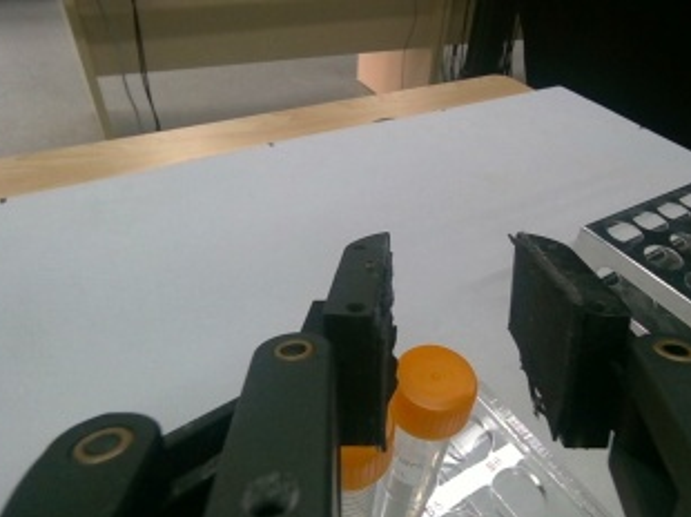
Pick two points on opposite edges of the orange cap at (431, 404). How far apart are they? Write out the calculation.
True span ≈ 2.0 cm
Edges: (425, 437), (444, 347)
Apparent span = sqrt((444 - 425)^2 + (437 - 347)^2) = 92 px
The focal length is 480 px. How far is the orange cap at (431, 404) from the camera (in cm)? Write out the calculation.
Depth = focal length * true span / apparent span = 480 * 2.0 / 92 = 10.4 cm
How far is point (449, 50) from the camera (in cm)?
179.5
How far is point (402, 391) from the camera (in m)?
0.104
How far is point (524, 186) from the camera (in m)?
0.423
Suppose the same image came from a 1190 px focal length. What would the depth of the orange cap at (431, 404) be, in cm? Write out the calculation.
Depth = focal length * true span / apparent span = 1190 * 2.0 / 92 = 25.9 cm
